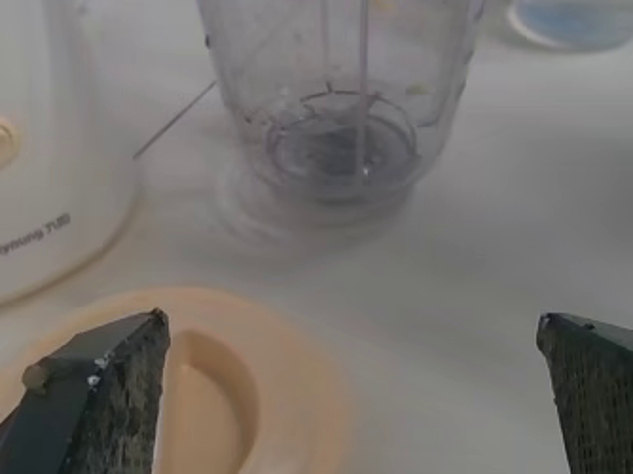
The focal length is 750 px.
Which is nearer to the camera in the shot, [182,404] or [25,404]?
[25,404]

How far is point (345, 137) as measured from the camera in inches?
12.28

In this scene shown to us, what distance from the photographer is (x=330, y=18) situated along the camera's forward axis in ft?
0.879

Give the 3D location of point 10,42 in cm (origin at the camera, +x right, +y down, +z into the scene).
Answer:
(-11.4, -7.2, 27.6)

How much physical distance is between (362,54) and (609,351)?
8.50 inches

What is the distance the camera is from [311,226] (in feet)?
1.174

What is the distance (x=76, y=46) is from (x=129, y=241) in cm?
9.3

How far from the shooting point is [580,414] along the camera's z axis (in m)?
0.091

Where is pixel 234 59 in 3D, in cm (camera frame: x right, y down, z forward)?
(-3.3, -6.9, 29.5)

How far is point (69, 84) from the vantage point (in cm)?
30.6

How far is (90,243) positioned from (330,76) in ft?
0.442

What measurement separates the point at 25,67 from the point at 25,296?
0.348 feet

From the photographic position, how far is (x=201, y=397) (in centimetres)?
26.8

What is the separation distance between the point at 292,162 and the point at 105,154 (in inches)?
3.45

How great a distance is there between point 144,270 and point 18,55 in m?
0.109

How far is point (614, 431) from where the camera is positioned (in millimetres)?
81

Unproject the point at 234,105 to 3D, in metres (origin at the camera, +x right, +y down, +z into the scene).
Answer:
(-0.035, -0.055, 0.316)

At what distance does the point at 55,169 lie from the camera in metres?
0.308

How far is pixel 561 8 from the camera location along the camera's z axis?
0.465 meters
